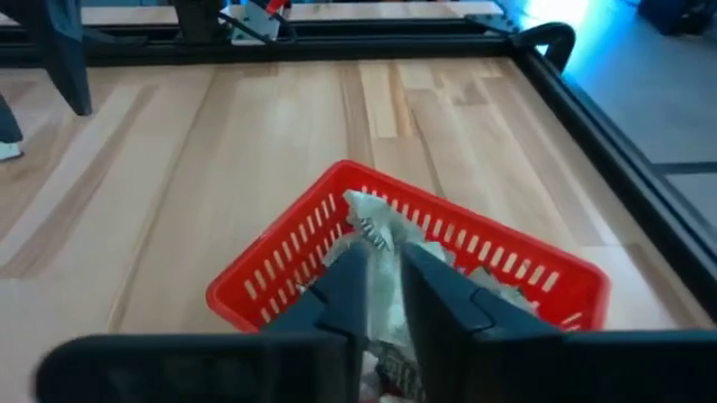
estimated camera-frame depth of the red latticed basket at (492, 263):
21.3 cm.
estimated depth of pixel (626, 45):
244.3 cm.
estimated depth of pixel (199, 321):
21.0 cm.
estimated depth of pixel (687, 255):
22.7 cm.
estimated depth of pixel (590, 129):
31.6 cm.
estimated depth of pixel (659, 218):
24.7 cm.
